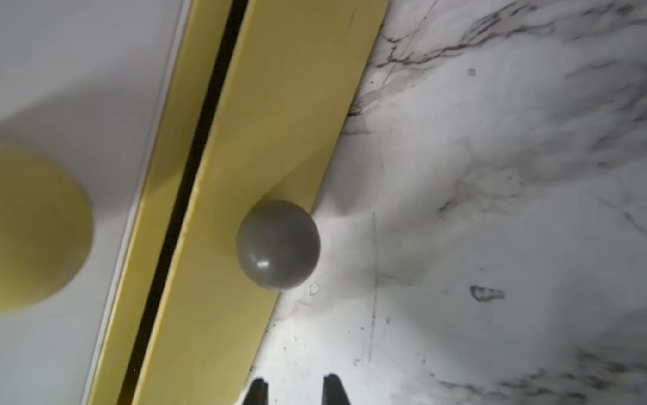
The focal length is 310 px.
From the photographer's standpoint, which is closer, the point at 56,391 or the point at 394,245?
the point at 56,391

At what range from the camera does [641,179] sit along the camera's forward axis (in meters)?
0.09

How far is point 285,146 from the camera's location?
10.6 centimetres

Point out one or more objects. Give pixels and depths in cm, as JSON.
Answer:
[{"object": "drawer", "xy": [288, 97], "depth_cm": 10.0}]

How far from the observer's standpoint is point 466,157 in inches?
4.31

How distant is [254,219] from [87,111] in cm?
5.2

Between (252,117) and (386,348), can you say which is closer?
(252,117)

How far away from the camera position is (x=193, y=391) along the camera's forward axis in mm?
115

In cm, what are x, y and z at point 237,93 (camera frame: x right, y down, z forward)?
(-2.4, -2.7, 8.4)

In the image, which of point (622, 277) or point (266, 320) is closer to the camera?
point (622, 277)

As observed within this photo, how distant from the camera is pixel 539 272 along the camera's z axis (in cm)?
9.6

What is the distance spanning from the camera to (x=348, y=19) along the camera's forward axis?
0.360 feet

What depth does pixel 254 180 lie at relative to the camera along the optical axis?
0.10 meters

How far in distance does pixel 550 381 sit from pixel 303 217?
0.08 m

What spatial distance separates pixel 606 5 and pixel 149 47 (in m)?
0.12

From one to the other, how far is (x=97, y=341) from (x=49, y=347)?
0.47 inches

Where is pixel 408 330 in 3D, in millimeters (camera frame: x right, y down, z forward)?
(30, 43, 113)

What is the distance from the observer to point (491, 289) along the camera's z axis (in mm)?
102
